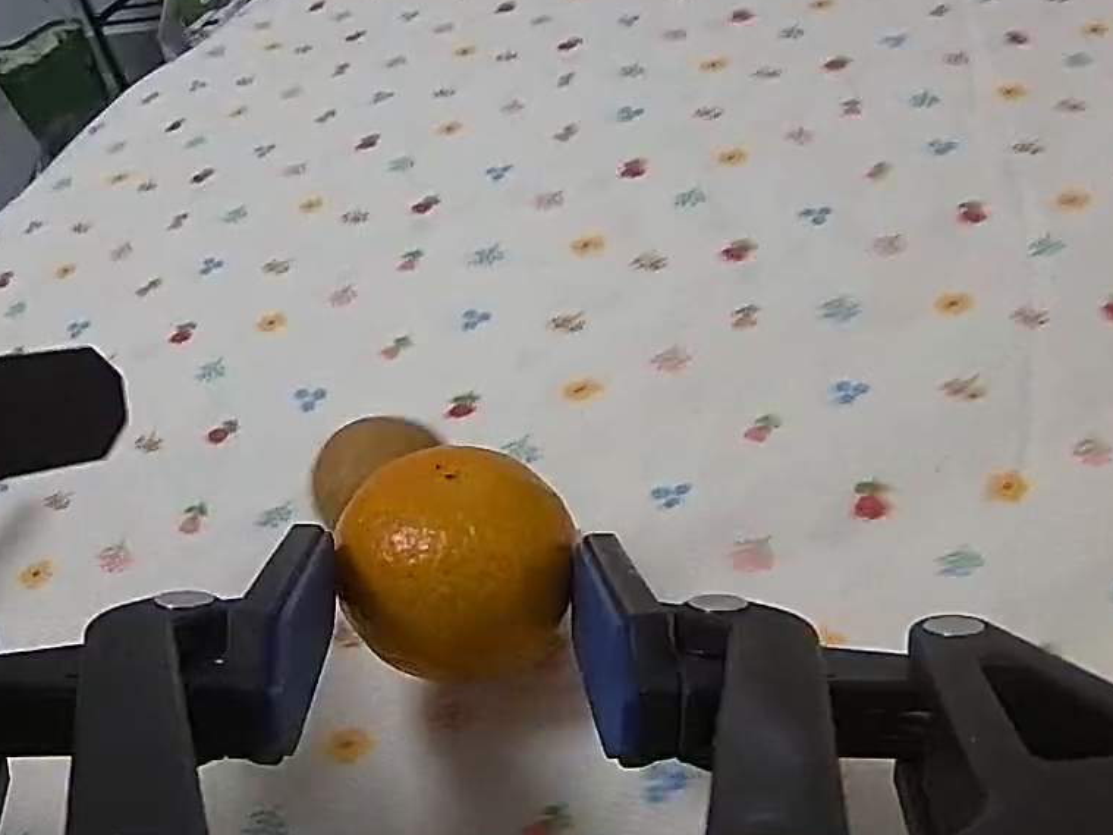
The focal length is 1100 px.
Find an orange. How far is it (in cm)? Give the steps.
Pixel: (455, 564)
Edges: (455, 446), (455, 680)
Size in pixels = 680 - 446 = 234 px
True size ≈ 3.1 cm
Depth = focal length × true size / size in pixels = 1100 × 3.1 / 234 = 14.6 cm
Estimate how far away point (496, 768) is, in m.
0.166
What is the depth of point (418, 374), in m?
0.245
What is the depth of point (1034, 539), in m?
0.168
